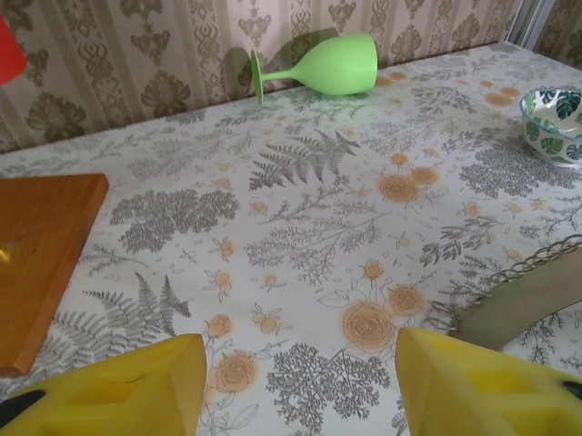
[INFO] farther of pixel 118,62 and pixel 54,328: pixel 118,62
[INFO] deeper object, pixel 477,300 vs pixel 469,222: pixel 469,222
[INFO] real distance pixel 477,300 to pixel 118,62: 48.9 centimetres
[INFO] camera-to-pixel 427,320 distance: 28.1 centimetres
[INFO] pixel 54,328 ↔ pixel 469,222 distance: 38.4 centimetres
